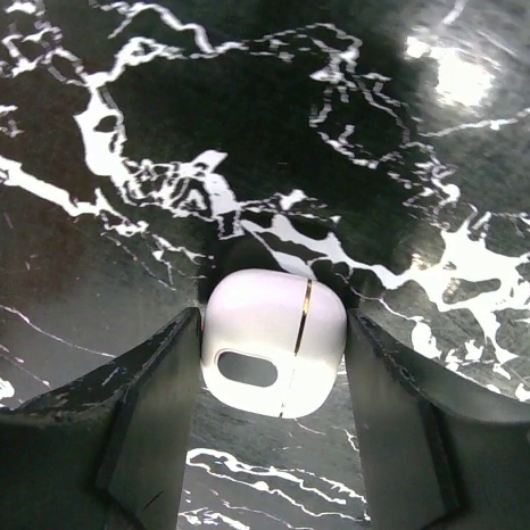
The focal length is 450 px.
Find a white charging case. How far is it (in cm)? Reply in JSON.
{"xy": [274, 324], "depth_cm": 13.2}
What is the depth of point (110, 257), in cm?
15.1
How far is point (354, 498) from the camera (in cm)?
20.7
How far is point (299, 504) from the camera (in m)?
0.215
